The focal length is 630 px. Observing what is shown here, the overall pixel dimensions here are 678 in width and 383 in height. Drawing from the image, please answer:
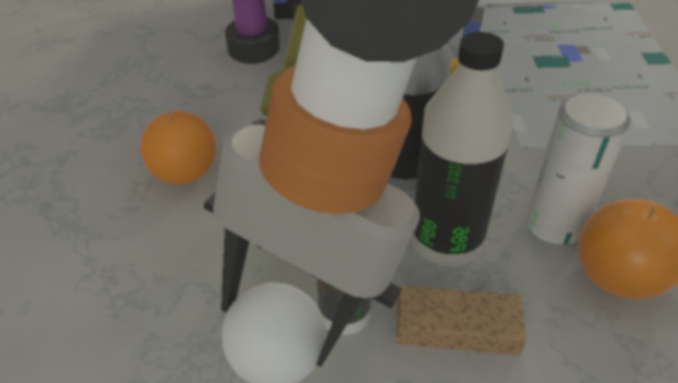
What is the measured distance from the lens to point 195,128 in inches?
24.26

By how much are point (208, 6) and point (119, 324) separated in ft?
1.80

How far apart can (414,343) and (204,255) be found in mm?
209

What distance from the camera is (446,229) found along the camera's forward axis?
1.780ft

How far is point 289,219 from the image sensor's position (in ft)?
1.03

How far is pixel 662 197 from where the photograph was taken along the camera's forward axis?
25.01 inches

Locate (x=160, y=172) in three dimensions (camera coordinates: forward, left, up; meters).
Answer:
(0.615, 0.176, 0.019)

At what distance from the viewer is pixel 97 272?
1.861ft

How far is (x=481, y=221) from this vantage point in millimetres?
542

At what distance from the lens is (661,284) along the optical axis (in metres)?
0.51

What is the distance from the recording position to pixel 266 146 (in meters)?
0.29

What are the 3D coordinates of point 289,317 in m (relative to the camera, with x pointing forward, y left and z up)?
(0.377, 0.030, -0.076)

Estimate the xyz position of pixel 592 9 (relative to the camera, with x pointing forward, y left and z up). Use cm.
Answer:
(89.5, -33.9, 24.5)

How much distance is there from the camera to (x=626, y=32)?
0.85m
